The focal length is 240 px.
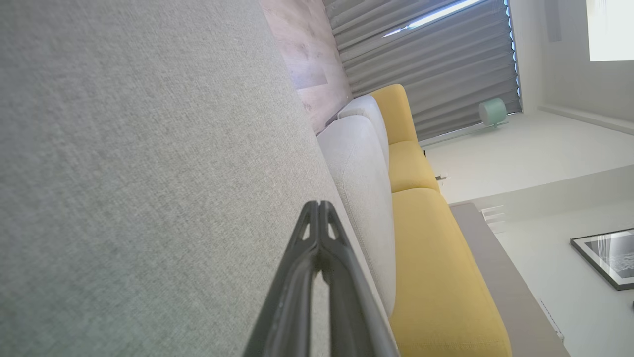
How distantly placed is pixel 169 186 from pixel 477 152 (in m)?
2.98

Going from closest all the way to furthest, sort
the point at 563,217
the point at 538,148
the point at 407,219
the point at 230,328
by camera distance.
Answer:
the point at 230,328, the point at 407,219, the point at 563,217, the point at 538,148

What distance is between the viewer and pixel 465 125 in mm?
3295

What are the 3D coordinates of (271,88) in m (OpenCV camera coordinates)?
(-0.051, -0.114, 0.273)

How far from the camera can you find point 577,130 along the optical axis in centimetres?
213.7

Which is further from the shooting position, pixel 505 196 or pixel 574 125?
pixel 574 125

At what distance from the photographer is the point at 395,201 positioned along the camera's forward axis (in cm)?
159.7

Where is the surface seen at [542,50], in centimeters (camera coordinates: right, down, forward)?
(267.1, -163.3, 270.2)

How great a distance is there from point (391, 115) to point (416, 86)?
3.189 ft

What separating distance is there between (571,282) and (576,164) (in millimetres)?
982

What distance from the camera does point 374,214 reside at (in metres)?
0.76

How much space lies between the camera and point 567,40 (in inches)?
90.06

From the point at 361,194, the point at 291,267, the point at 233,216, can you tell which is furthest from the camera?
the point at 361,194

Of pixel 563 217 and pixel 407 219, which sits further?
pixel 563 217

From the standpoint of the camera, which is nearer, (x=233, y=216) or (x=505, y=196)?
(x=233, y=216)

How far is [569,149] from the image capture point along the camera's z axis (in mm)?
1911

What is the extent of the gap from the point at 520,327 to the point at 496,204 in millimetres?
1089

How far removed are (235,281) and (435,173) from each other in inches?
103.04

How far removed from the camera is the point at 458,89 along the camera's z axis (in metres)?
3.14

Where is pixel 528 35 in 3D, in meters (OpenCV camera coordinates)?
(2.491, -1.793, 2.684)

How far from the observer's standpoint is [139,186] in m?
0.12

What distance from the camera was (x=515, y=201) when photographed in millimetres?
1737

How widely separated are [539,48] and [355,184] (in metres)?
3.64
